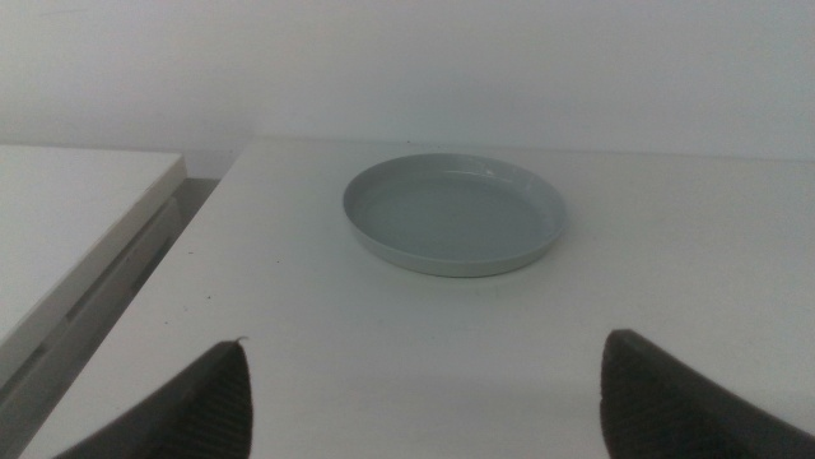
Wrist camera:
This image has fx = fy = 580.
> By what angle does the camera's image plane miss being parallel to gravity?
32 degrees
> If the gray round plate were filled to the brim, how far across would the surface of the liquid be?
173 mm
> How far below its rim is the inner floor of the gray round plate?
18 mm
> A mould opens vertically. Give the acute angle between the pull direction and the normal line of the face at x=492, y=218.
1 degree
